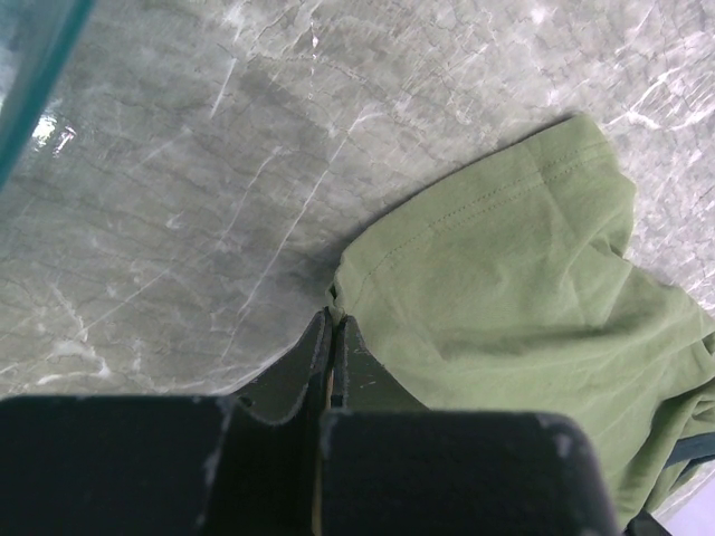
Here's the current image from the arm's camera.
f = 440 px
- Give the 3D distance separating the surface at (64, 519) and the surface at (255, 315).
- 0.162 m
- In the actual world, the surface at (547, 31) is how far from the surface at (170, 290)?
- 0.186 m
- From the camera, how far is the surface at (170, 290)?
- 0.168 m
- Say the depth of the surface at (64, 519).
- 0.029 m
- Is the surface at (301, 384) nearer the camera than the surface at (333, 269), or is it the reverse?
- the surface at (301, 384)
- depth of the surface at (547, 31)
- 0.180 m
